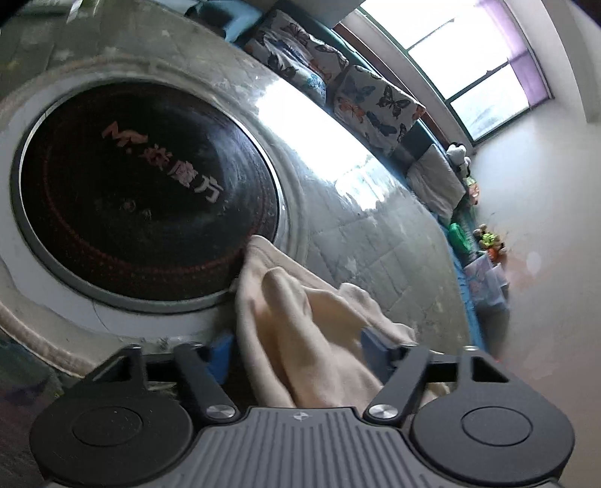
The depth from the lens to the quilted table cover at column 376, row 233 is 381 millimeters.
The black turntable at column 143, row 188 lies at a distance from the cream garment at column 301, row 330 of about 148 millimeters.
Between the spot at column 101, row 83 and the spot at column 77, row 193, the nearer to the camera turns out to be the spot at column 77, row 193.
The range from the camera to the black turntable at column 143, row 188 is 174 millimeters.
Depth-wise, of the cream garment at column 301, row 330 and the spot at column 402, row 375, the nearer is the spot at column 402, row 375.
